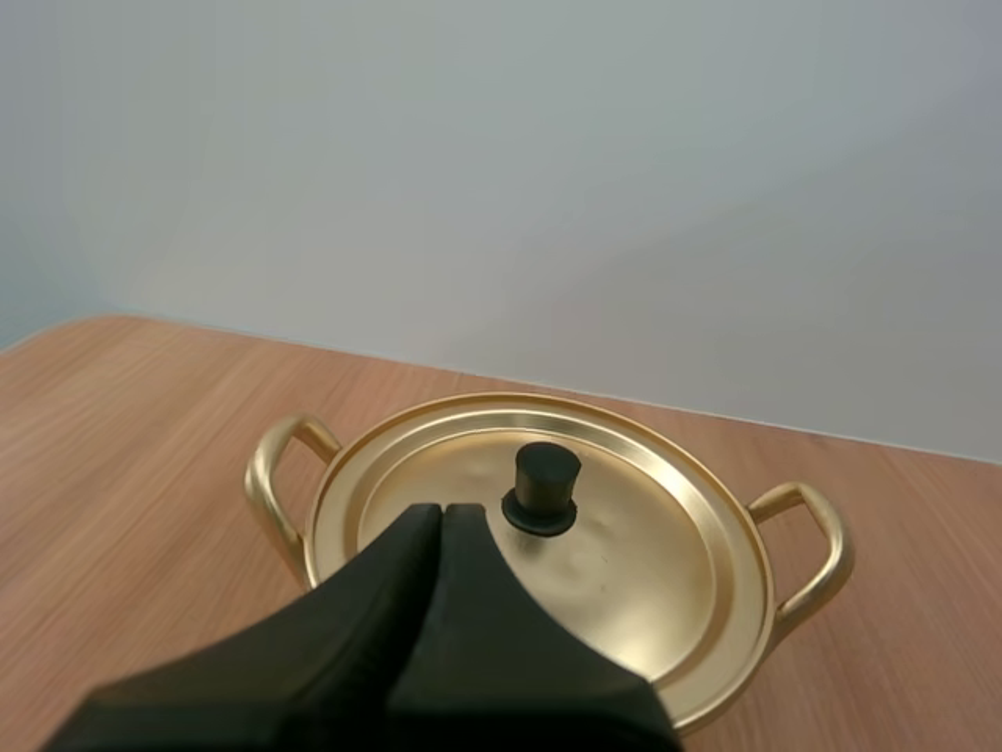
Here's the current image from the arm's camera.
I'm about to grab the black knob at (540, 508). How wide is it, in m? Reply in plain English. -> The black knob at (540, 508) is approximately 0.021 m in width.
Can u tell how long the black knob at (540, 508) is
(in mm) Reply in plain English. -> The estimate for the length of the black knob at (540, 508) is 33 mm.
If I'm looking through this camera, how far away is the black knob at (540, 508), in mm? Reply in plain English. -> Seen from the camera, the black knob at (540, 508) lies at a depth of 216 mm.
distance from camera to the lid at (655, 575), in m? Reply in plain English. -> The lid at (655, 575) appears at a camera distance of 0.214 m.
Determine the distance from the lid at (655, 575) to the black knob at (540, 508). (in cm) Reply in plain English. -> The straight-line distance between the lid at (655, 575) and the black knob at (540, 508) is 4.7 cm.
